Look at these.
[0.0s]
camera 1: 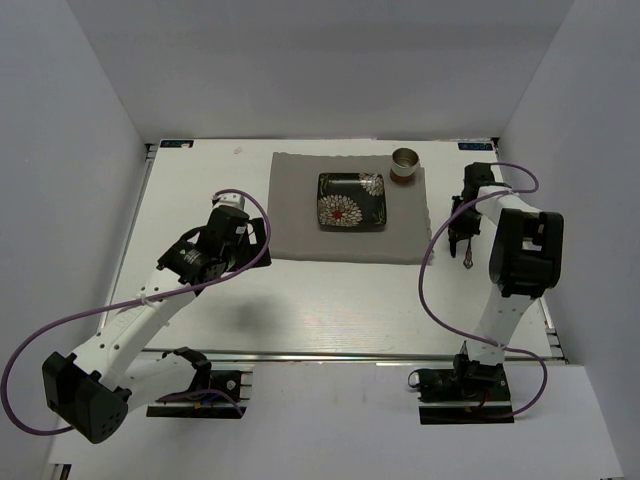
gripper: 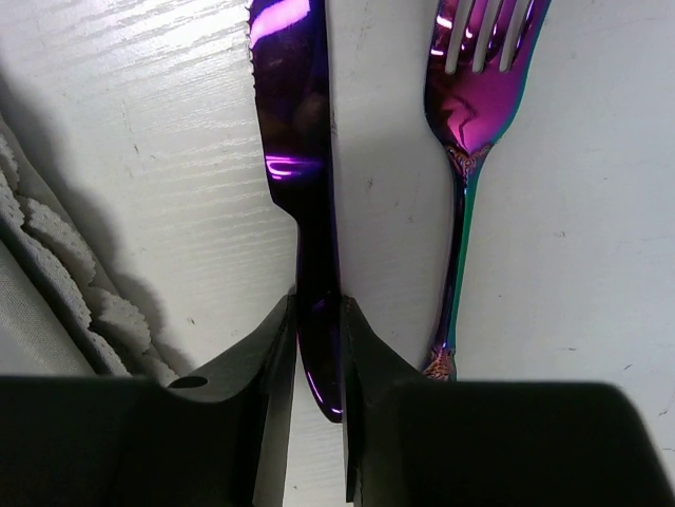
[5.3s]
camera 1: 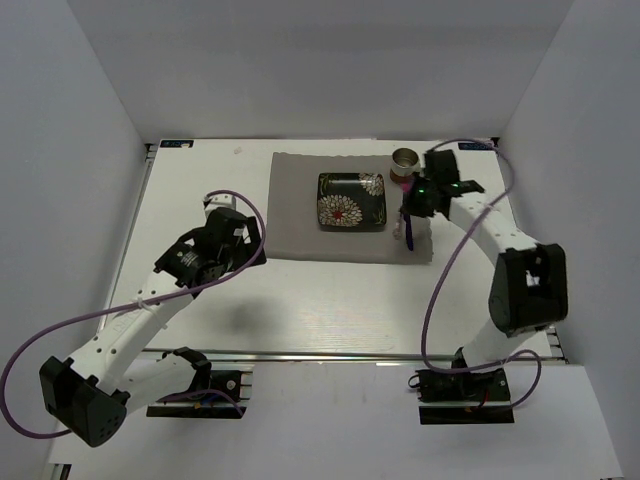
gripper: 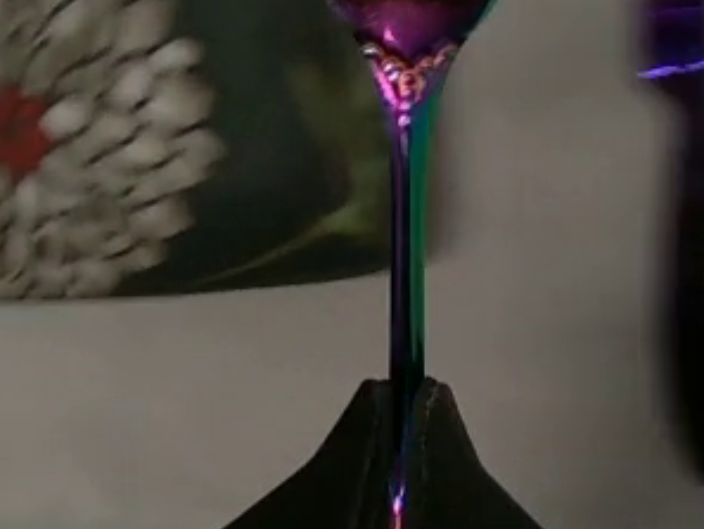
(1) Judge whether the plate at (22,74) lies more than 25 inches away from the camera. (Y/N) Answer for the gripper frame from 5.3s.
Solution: N
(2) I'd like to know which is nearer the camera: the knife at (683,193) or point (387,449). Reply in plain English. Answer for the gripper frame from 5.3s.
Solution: Looking at the knife at (683,193) and point (387,449), what sits nearer the lens is point (387,449).
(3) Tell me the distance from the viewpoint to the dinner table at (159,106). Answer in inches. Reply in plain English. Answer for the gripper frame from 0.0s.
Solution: The depth of the dinner table at (159,106) is 4.5 inches.
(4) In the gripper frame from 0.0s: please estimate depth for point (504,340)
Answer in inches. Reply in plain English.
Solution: Point (504,340) is at a depth of 6.2 inches.
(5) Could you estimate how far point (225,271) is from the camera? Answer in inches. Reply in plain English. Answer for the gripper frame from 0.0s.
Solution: The camera sees point (225,271) at a depth of 5.6 inches.
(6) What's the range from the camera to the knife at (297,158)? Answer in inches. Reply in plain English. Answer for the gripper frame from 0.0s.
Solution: The knife at (297,158) is at a depth of 4.7 inches.
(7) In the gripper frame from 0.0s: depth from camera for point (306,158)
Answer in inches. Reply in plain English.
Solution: The estimated depth of point (306,158) from the camera is 4.7 inches.
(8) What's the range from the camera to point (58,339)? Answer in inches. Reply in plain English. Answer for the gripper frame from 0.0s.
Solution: The distance from the camera to point (58,339) comes out to 5.1 inches.
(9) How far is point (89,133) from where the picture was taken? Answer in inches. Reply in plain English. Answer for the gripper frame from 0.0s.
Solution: Measured from the camera, point (89,133) is 4.6 inches away.
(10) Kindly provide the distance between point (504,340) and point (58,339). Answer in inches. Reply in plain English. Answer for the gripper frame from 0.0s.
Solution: distance from point (504,340) to point (58,339) is roughly 6.1 inches
